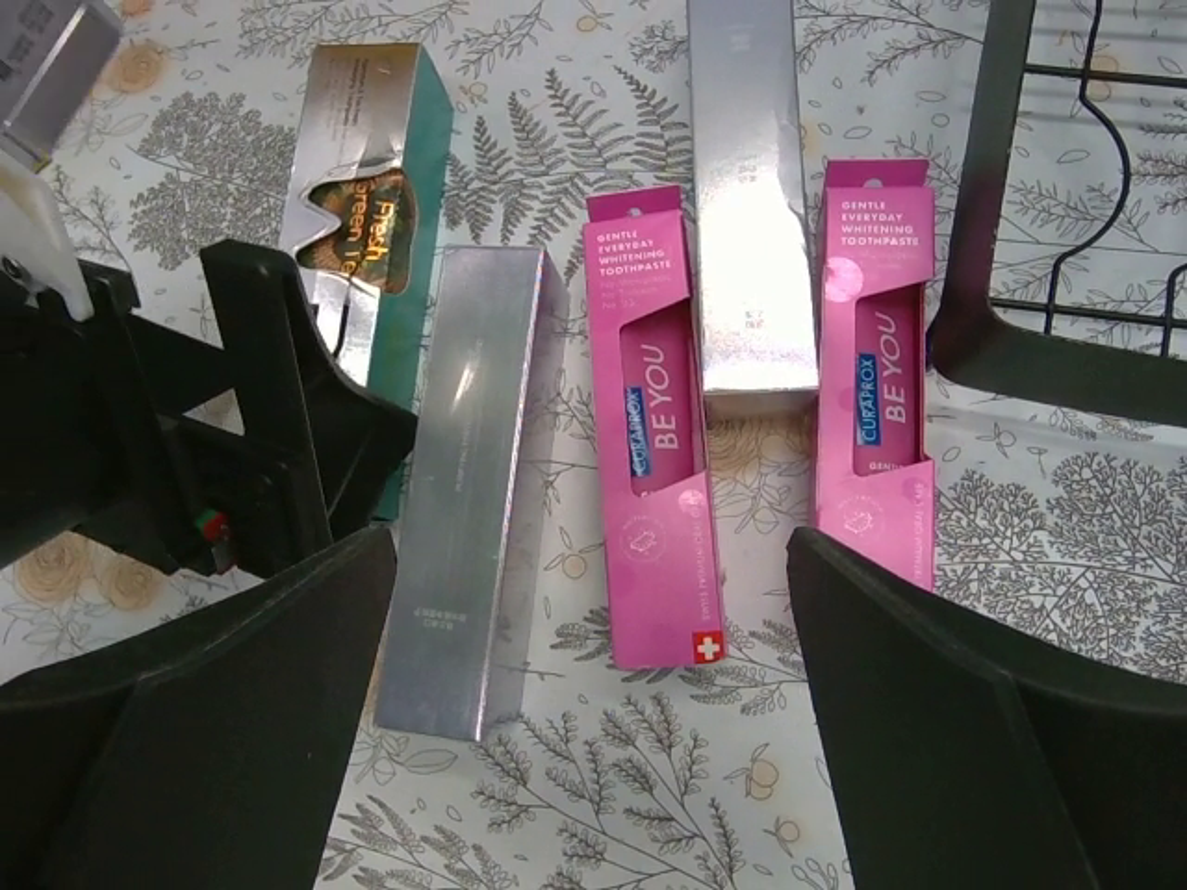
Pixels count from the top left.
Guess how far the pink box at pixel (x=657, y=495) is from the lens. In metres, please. 0.244 m.
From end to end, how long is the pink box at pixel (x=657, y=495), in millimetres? 173 mm.
